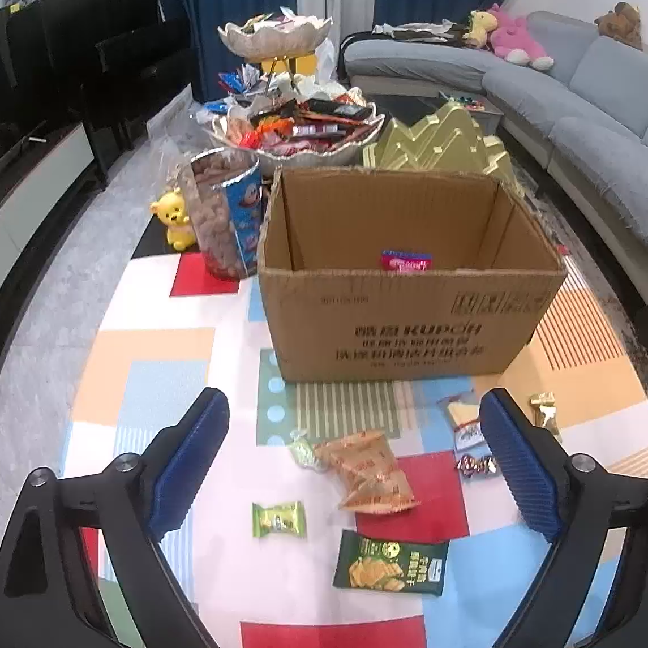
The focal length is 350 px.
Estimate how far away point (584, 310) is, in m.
0.408
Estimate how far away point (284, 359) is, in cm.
29.2
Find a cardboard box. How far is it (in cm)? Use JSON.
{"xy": [340, 317], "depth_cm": 25.0}
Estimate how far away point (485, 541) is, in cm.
23.2
